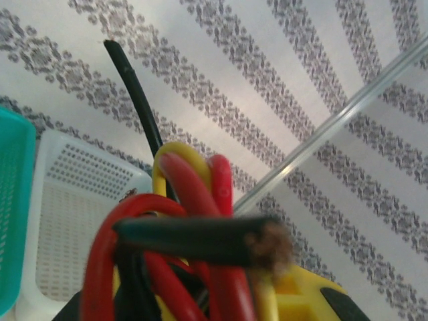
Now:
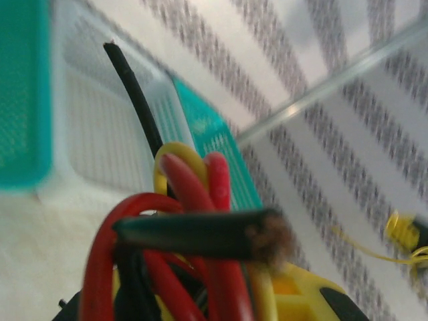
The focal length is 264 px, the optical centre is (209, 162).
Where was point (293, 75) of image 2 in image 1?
[267, 149]
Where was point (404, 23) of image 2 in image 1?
[354, 90]
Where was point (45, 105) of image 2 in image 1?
[21, 236]
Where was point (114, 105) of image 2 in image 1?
[101, 207]
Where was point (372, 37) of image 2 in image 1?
[330, 106]
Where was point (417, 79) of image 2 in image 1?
[380, 135]
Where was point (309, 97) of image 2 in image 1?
[289, 164]
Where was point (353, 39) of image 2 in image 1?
[313, 110]
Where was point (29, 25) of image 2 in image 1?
[17, 165]
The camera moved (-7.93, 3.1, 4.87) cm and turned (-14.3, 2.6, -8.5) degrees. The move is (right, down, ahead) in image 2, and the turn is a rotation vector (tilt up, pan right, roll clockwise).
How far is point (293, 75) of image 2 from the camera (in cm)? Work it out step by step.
In image 1: (267, 149)
Lens distortion: small
Corrected for the turn = (267, 149) rotated by (14.3, -2.6, 8.5) degrees = (263, 90)
Disparity in x = 263 − 293 = -30 px
Pixels from centre = 263 − 209 = 54 px
Depth = (focal length × move right − pixels from centre × move ahead) ÷ disparity = (264 × (-7.93) − 54 × 4.87) ÷ (-30) = (-2093.52 − 262.98) ÷ (-30) = -2356.5 ÷ (-30) = 78.5 cm
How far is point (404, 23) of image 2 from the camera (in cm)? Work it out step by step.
In image 1: (354, 90)
Lens distortion: small
Corrected for the turn = (354, 90) rotated by (14.3, -2.6, 8.5) degrees = (366, 40)
Disparity in x = 366 − 404 = -38 px
Pixels from centre = 366 − 209 = 157 px
Depth = (focal length × move right − pixels from centre × move ahead) ÷ disparity = (264 × (-7.93) − 157 × 4.87) ÷ (-38) = (-2093.52 − 764.59) ÷ (-38) = -2858.11 ÷ (-38) = 75.2 cm
